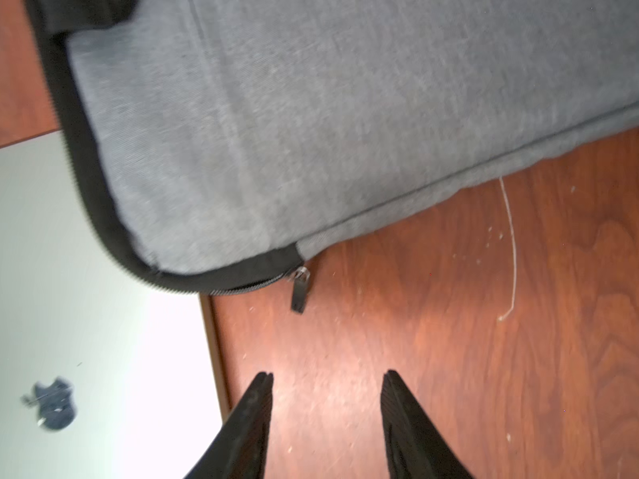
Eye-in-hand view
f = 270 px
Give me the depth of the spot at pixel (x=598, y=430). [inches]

5.0 inches

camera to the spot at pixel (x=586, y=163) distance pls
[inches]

4.8 inches

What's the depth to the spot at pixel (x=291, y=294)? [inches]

6.0 inches

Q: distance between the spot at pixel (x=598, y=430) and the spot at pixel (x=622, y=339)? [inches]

1.8 inches

